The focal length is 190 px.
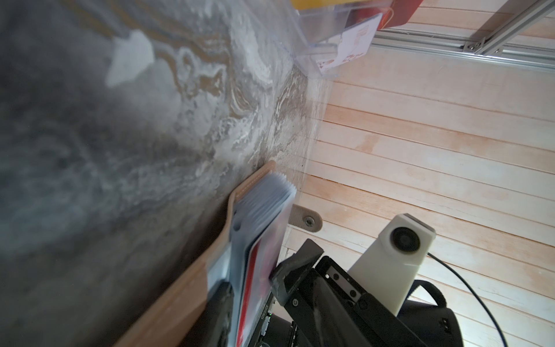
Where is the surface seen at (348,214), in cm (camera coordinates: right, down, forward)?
(27.6, 12.0, 70.3)

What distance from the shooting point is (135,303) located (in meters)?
0.059

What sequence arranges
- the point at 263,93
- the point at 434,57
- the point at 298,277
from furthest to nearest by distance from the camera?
the point at 434,57 → the point at 298,277 → the point at 263,93

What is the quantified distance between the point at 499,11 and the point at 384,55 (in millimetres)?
241

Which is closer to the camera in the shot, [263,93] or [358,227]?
[263,93]

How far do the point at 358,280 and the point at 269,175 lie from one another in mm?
147

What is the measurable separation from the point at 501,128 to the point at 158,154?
0.888 meters

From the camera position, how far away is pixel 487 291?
0.618 m

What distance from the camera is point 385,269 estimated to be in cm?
18.1

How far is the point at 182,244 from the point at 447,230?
83.5 cm

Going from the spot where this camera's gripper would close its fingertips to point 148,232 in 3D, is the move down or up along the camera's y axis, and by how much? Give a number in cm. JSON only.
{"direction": "up", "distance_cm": 3.6}

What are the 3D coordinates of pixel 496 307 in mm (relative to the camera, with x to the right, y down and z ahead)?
(714, 380, 616)

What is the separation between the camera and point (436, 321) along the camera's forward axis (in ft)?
0.666

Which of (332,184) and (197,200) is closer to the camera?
(197,200)

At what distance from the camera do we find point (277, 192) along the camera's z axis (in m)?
0.125

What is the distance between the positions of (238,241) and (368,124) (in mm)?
695

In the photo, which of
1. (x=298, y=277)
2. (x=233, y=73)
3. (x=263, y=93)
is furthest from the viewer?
(x=298, y=277)

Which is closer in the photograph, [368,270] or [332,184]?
[368,270]

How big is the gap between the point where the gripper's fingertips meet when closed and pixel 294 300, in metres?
0.124

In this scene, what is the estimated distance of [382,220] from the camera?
26.67 inches

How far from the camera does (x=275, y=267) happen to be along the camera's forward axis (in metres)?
0.157

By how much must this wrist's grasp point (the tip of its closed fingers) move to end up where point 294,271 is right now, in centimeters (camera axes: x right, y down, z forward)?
(2.3, 3.4, 9.7)

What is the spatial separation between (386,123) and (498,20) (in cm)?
31.1

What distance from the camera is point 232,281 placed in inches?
3.90

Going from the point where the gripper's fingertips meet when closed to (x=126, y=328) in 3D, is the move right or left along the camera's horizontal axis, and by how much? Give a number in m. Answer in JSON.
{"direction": "left", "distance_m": 0.043}

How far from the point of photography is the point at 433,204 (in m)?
0.635

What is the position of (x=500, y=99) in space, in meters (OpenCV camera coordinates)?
(0.667, -0.217, 0.567)
